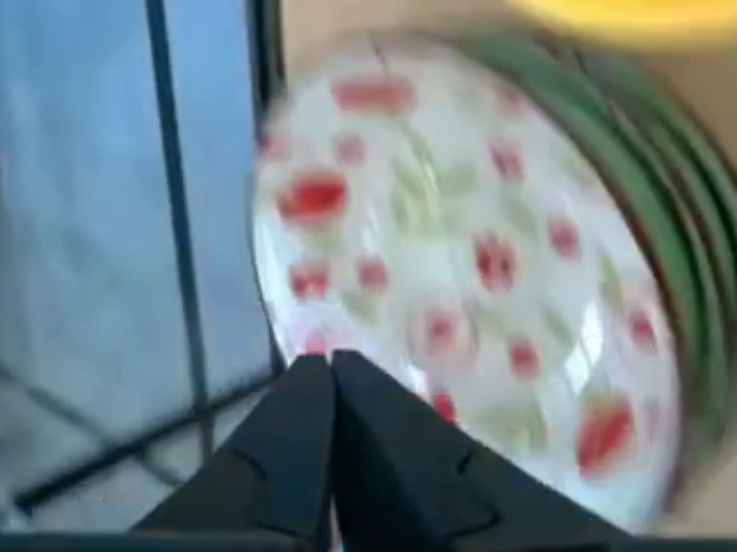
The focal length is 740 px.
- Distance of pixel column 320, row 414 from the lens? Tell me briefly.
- Depth: 0.08 meters.
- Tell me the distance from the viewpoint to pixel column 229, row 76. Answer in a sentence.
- Pixel column 229, row 76 sits about 1.50 meters away.
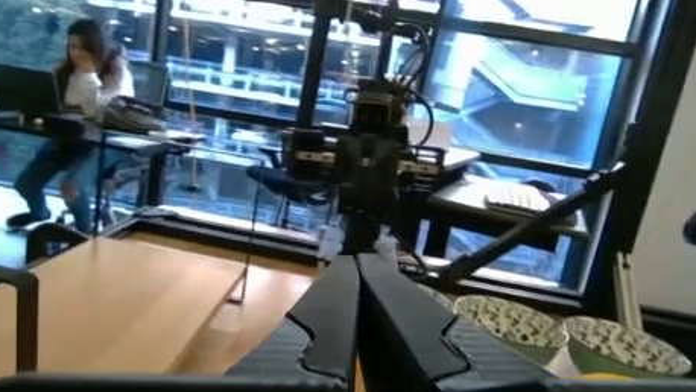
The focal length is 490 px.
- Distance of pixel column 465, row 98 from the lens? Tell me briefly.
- Depth: 3.19 meters.
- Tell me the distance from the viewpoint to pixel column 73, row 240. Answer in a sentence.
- Pixel column 73, row 240 sits about 0.62 meters away.
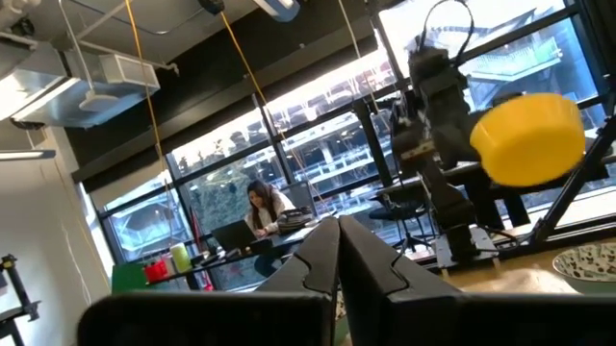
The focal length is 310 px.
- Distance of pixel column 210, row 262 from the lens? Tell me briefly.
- Depth: 2.29 meters.
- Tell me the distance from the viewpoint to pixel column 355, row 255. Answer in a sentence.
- Pixel column 355, row 255 sits about 0.08 meters away.
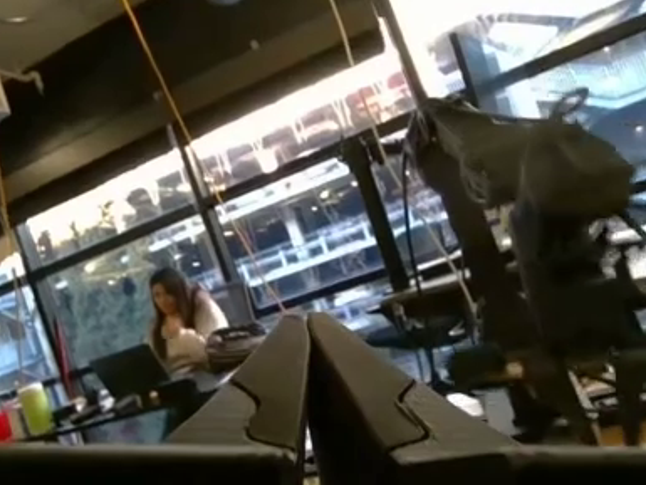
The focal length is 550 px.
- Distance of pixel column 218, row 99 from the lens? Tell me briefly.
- Depth: 3.22 meters.
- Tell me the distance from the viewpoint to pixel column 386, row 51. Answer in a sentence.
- Pixel column 386, row 51 sits about 3.10 meters away.
